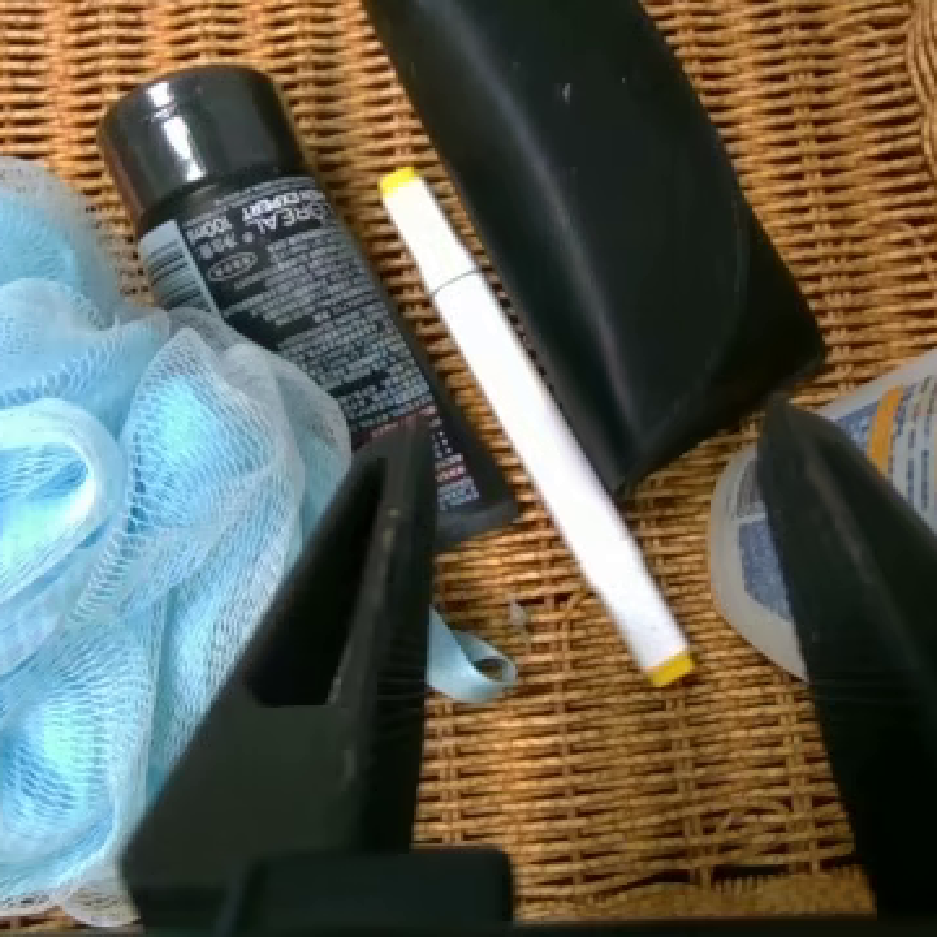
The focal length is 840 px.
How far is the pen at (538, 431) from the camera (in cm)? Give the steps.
Actual size: about 15.7 cm
Opposite edges: (395, 173), (676, 679)
Size in pixels = sqrt((676 - 395)^2 + (679 - 173)^2) = 579 px
Distance from the camera = focal length * actual size / size in pixels = 840 * 15.7 / 579 = 22.8 cm
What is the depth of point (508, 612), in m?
0.23
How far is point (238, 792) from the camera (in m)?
0.07
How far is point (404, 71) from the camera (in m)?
0.23
